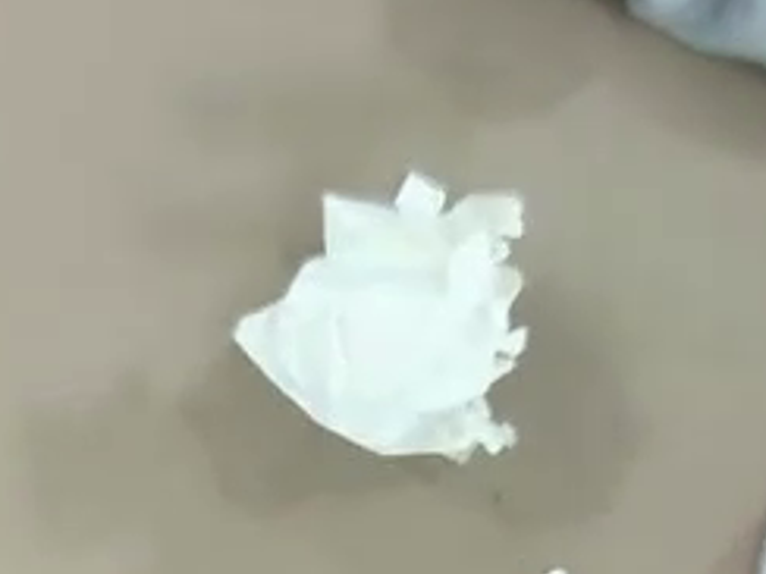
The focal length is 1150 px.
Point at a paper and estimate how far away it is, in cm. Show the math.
Position in the image: (387, 340)
Endpoints: (366, 445), (396, 196)
Apparent size = √((396 − 366)² + (445 − 196)²) = 251 px
Real size ≈ 6.1 cm
Distance = focal length × real size ÷ apparent size = 1150 × 6.1 ÷ 251 = 27.9 cm
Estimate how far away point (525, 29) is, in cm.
30.4
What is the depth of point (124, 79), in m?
0.296
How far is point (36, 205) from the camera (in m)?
0.297
